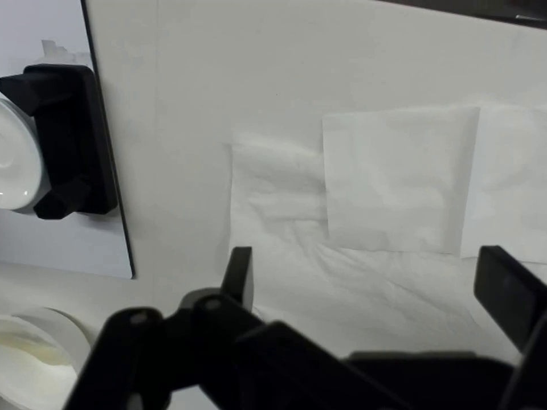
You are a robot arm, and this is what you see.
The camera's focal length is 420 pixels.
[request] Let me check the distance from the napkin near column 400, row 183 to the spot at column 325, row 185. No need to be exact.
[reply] 0.06 meters
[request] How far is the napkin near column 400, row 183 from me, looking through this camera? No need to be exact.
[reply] 0.34 meters
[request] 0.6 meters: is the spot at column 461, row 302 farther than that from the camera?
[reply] No
